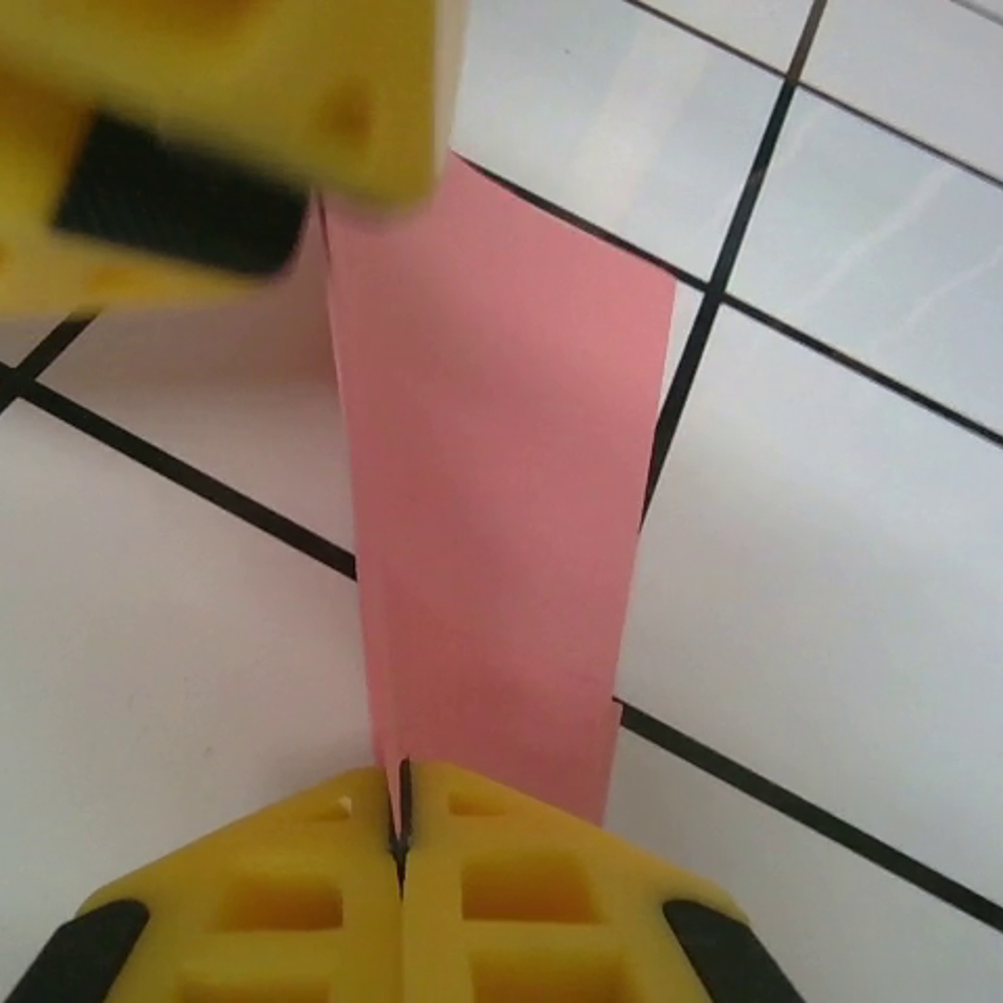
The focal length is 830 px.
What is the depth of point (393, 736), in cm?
11.6
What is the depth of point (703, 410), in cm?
16.0
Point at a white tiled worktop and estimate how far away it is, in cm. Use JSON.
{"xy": [30, 690], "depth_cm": 11.0}
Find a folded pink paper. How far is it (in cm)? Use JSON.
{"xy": [500, 483], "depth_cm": 14.2}
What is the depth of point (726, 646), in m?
0.135
